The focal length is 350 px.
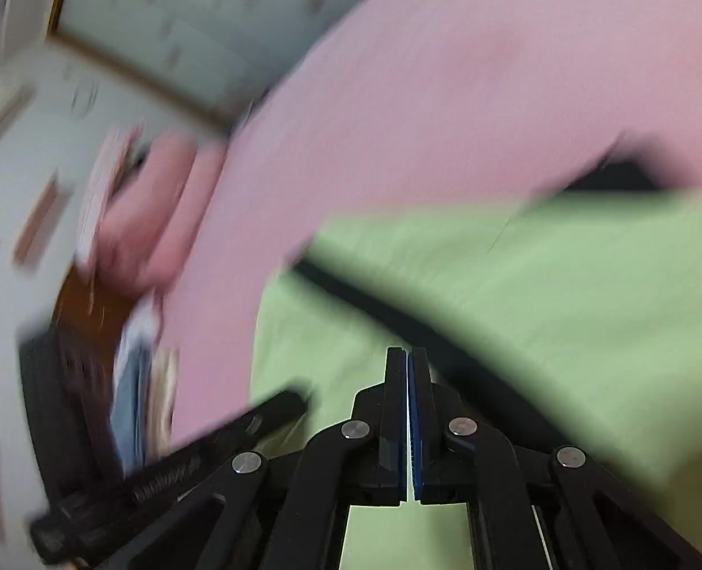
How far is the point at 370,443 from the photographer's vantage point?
76mm

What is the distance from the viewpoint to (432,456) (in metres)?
0.071

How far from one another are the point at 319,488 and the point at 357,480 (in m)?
0.011

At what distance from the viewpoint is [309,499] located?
0.056 meters

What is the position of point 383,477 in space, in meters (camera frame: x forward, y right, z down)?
(0.066, 0.006, 0.042)

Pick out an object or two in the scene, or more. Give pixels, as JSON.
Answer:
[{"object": "pink pillow", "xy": [154, 214]}, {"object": "pink bed cover", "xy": [558, 54]}]

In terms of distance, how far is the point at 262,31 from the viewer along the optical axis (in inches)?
65.68

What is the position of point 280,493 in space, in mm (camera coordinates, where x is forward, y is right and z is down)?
(65, -16, 45)

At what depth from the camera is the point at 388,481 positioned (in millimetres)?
65

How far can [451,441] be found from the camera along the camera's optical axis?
0.072 metres

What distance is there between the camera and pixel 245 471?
0.065m

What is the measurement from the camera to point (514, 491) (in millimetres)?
52
